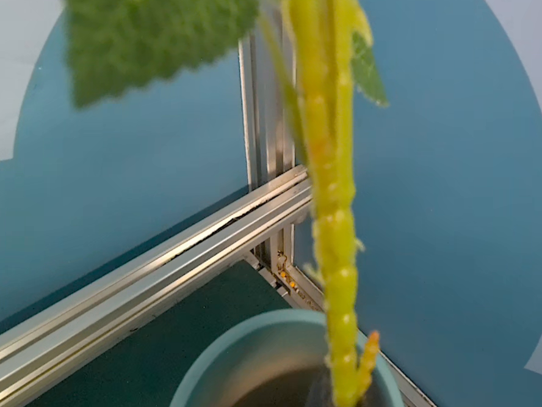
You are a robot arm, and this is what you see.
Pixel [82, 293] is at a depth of 12.6 in.
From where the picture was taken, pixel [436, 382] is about 13.1 in away.
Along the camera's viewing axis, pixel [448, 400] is 12.9 in out.
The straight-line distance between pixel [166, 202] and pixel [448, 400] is 10.7 in.
